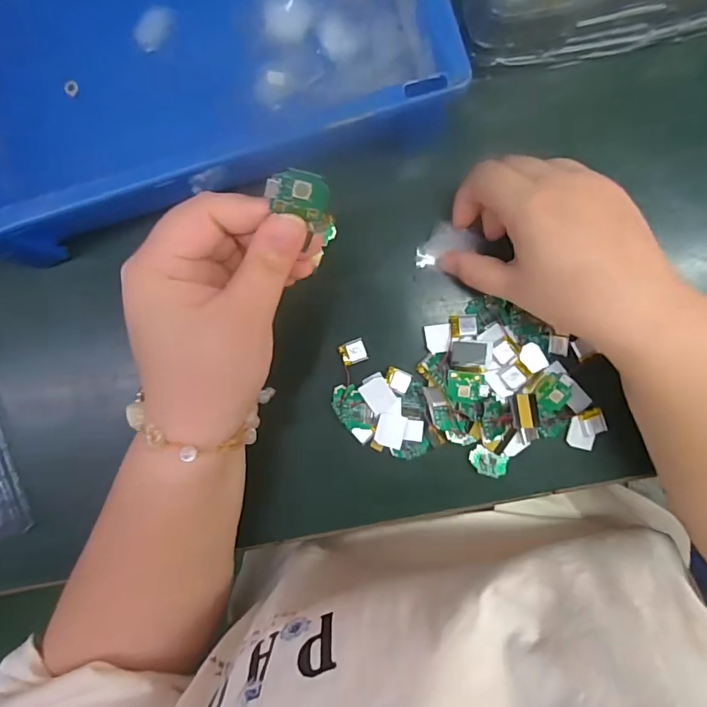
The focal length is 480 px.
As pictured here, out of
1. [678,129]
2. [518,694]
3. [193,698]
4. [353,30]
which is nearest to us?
[518,694]

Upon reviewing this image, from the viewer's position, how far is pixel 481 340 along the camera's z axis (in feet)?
1.017

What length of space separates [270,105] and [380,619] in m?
0.291

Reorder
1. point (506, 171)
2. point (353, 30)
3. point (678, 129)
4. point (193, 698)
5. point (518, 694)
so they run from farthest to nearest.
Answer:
point (678, 129), point (353, 30), point (506, 171), point (193, 698), point (518, 694)

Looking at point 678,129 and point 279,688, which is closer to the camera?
point 279,688

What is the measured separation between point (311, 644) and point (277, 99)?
300 mm

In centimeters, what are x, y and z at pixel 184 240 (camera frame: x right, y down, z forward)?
(-7.0, -4.7, 20.1)

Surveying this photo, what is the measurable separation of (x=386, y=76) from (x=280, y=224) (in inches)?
6.56

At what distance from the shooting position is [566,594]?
22.0 centimetres

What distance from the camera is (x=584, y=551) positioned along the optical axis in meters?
0.258

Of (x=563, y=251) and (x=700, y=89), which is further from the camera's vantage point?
(x=700, y=89)

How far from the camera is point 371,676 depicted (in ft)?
0.616

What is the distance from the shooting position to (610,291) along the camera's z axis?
0.794 feet

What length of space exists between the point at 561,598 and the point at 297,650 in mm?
121

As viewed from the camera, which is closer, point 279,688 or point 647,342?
point 279,688

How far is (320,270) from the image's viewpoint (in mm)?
329

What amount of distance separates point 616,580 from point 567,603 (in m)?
0.034

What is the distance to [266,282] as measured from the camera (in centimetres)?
21.1

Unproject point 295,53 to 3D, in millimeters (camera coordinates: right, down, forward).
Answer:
(-36, -189, 303)

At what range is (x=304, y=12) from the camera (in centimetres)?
30.5

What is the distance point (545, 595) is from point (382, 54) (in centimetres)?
31.7

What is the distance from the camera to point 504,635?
0.208 meters

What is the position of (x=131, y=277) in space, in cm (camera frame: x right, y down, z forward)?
(-9.4, -3.2, 20.4)
